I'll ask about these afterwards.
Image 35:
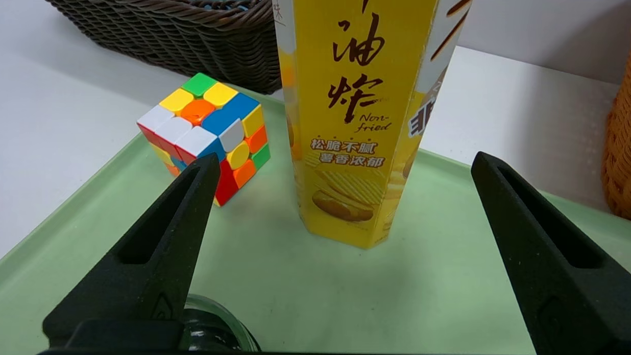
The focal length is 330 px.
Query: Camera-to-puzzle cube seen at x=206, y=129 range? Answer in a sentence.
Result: Relative to the camera, the puzzle cube seen at x=206, y=129 sits at a depth of 197 millimetres.
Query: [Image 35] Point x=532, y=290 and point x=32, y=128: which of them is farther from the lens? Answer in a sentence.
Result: Between point x=532, y=290 and point x=32, y=128, the one lying at greater depth is point x=32, y=128.
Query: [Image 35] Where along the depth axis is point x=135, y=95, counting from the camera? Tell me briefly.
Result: The camera is separated from point x=135, y=95 by 310 millimetres.
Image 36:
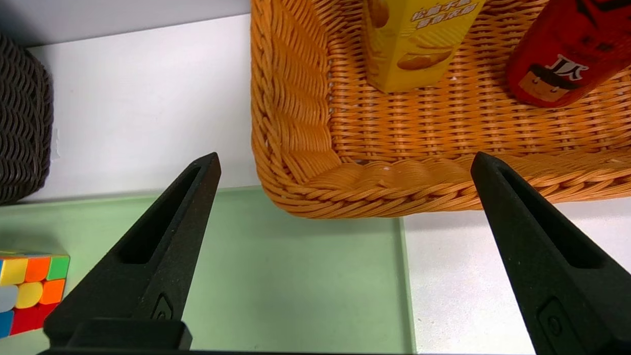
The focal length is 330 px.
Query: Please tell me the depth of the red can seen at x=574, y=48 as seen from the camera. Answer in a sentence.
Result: From where the picture was taken, the red can seen at x=574, y=48 is about 175 millimetres away.
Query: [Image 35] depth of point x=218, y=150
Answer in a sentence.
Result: The estimated depth of point x=218, y=150 from the camera is 199 millimetres.
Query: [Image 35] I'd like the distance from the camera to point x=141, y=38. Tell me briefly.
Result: The camera sees point x=141, y=38 at a depth of 290 millimetres.
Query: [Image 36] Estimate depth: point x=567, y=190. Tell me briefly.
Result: From the lens, point x=567, y=190 is about 158 millimetres away.
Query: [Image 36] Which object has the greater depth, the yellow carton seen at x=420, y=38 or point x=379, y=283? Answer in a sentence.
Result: Between the yellow carton seen at x=420, y=38 and point x=379, y=283, the one lying at greater depth is point x=379, y=283.
